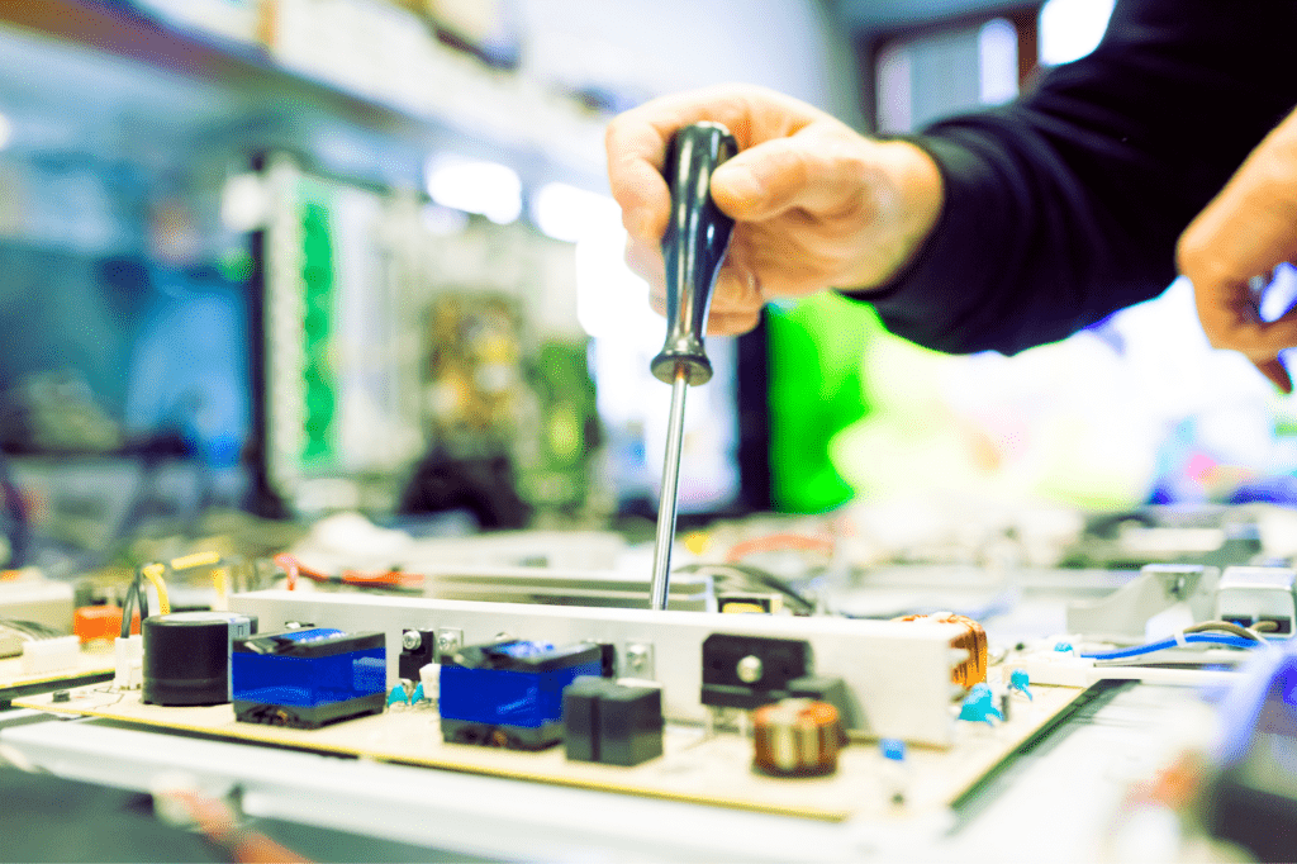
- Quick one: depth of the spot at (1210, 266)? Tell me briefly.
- 57.4 centimetres or so.
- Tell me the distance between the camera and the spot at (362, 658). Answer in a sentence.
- It's roughly 49.6 centimetres from the lens.
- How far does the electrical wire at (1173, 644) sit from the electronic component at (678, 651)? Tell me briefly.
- Around 20.7 centimetres, point to point.
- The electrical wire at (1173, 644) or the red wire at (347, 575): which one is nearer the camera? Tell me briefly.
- Closer: the electrical wire
